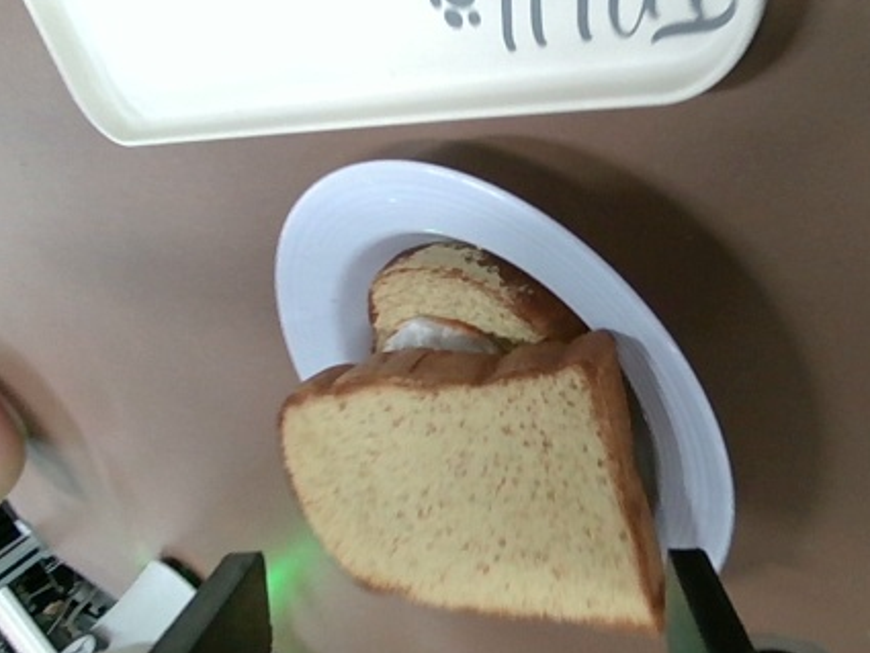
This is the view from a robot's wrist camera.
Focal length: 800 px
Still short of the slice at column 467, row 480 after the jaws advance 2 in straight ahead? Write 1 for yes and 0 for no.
1
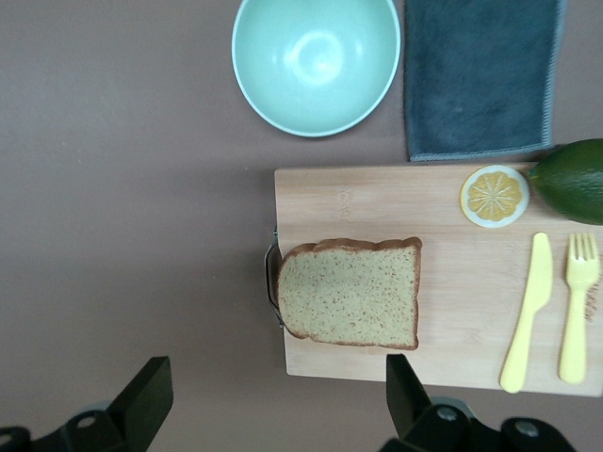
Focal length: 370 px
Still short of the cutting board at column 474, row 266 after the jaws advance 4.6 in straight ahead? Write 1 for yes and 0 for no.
1
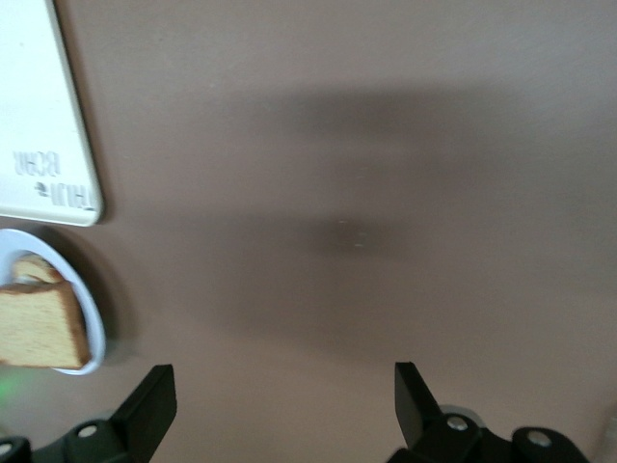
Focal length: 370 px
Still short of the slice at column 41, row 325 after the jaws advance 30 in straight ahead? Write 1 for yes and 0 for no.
0
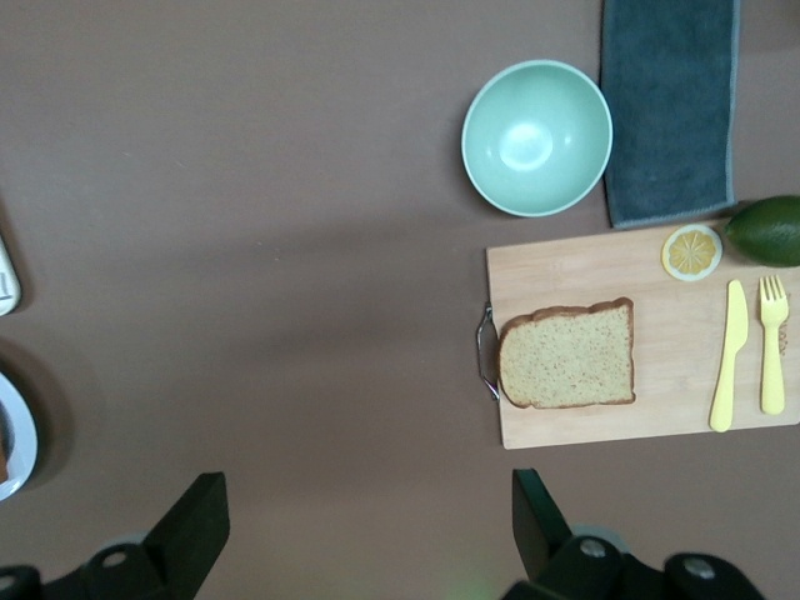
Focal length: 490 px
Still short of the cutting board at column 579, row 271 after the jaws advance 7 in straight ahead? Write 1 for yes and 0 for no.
1
